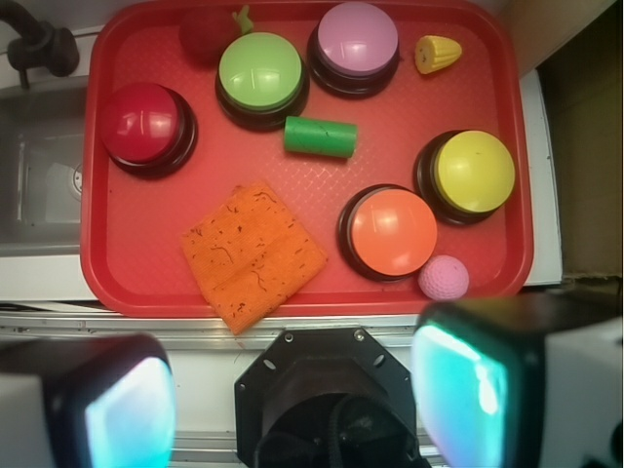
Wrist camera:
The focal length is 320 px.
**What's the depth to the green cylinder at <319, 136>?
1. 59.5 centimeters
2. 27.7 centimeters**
2

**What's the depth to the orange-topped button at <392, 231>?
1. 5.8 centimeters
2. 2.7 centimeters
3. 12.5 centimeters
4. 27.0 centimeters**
4

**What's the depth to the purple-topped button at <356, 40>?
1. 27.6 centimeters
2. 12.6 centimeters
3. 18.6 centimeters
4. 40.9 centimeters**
1

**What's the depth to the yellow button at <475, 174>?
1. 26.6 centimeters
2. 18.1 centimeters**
1

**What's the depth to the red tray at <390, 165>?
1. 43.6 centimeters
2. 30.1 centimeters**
2

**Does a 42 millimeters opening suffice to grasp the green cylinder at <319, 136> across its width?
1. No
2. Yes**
2

